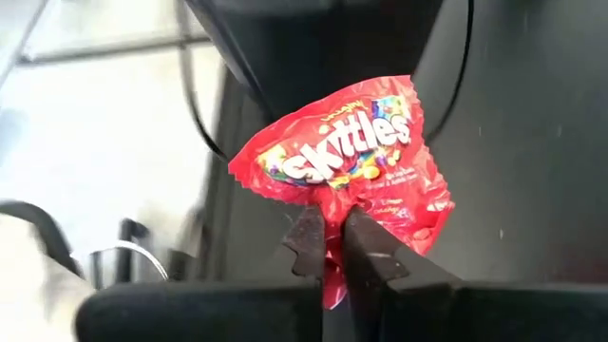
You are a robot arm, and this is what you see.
How far away from the viewer does the spot at pixel <168, 167> sit? Report lengths in millimeters. A rough figure will do.
=> 255 mm
How far away from the viewer does the spot at pixel <221, 32> sit? Report lengths in millimeters. A rough figure will do.
=> 169 mm
How far away from the viewer does the spot at pixel <355, 217> sit? Report lengths in millimeters. A rough figure will do.
=> 93 mm
